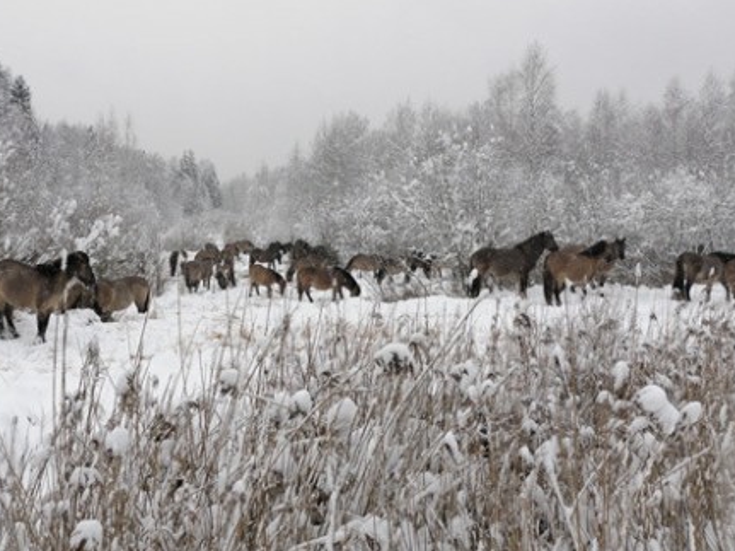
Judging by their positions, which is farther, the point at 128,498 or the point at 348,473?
the point at 348,473

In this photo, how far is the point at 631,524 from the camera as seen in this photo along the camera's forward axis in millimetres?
2258

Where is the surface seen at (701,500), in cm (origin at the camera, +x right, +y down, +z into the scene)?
(138, 93, 258)

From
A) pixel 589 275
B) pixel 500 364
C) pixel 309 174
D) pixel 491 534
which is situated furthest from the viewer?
pixel 309 174

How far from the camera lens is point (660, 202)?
23746 mm

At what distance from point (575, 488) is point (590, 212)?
25.5 meters

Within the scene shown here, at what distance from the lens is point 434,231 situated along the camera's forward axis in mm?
21789

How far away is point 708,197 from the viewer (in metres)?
22.8

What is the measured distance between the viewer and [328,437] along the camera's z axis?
1.85 meters

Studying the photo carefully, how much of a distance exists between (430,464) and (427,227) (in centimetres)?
2034

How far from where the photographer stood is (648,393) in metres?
1.71

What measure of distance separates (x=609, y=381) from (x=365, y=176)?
43.4m

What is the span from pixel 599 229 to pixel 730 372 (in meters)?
23.4

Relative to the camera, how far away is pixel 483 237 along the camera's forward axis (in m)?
21.1

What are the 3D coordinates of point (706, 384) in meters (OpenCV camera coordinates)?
(1.89, 0.61, 3.47)

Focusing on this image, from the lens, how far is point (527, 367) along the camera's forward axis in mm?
3659

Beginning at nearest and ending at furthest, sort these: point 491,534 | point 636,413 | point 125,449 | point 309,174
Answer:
point 125,449
point 491,534
point 636,413
point 309,174

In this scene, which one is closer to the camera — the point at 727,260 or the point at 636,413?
the point at 636,413

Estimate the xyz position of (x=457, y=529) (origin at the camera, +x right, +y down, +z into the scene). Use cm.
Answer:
(33, 92, 223)

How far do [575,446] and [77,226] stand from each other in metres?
18.7

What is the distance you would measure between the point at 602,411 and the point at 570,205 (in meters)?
26.7

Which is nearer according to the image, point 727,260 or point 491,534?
point 491,534

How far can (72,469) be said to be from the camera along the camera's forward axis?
1.96 meters
